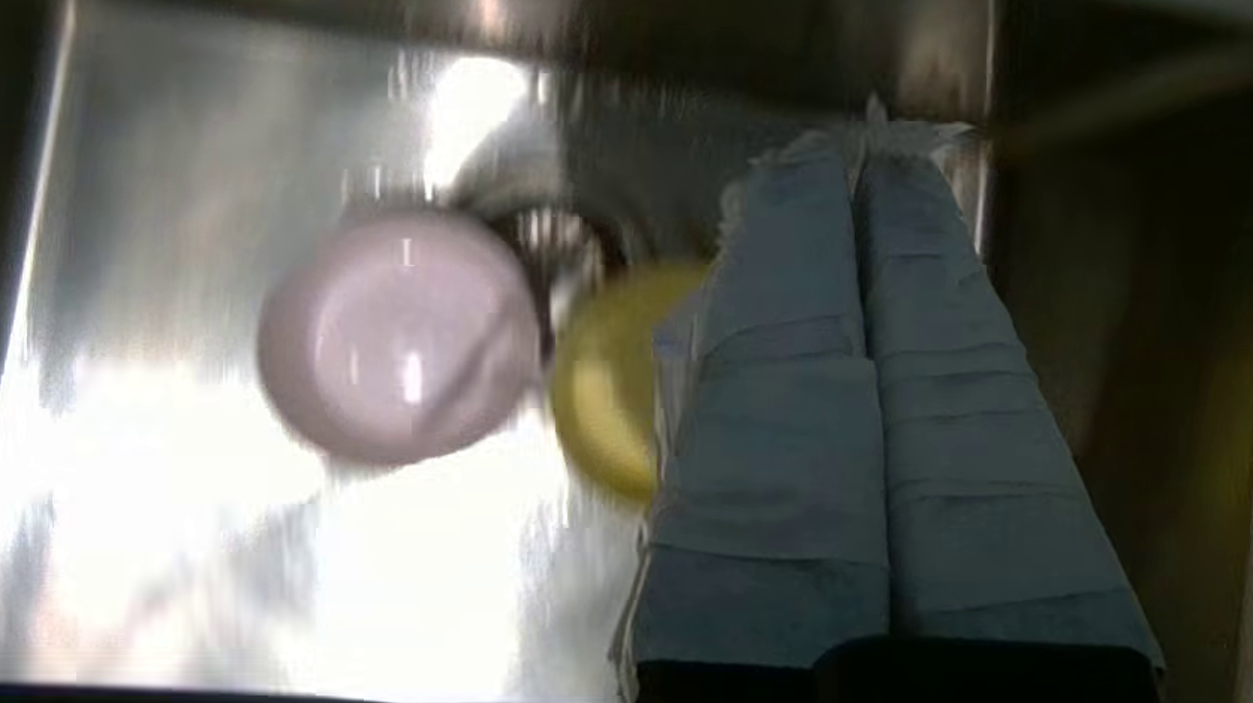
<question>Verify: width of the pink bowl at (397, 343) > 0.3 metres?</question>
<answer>No</answer>
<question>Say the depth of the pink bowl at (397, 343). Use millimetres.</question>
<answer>Depth: 460 millimetres.</answer>
